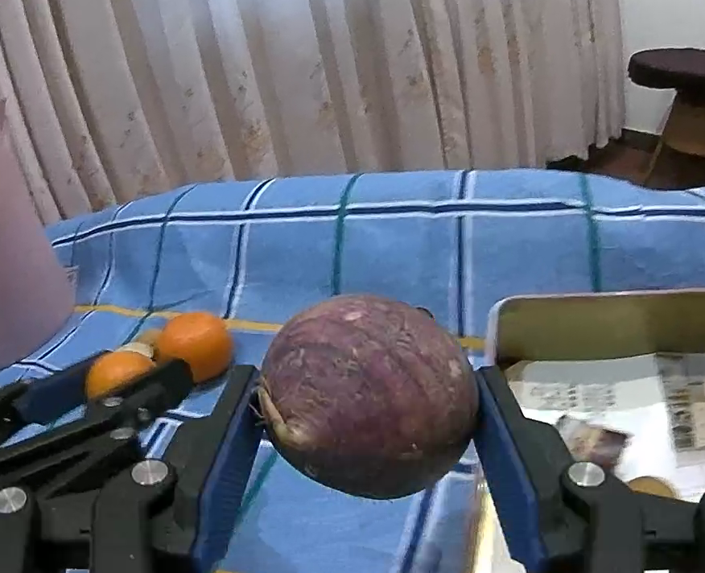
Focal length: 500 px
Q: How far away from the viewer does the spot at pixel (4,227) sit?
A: 32.8 centimetres
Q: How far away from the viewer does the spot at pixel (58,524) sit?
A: 6.5 centimetres
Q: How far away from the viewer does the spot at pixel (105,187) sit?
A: 91.8 centimetres
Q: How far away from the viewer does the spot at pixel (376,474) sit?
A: 9.2 centimetres
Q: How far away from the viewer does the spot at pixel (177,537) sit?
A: 6.4 centimetres
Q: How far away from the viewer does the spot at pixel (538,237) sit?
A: 26.3 centimetres
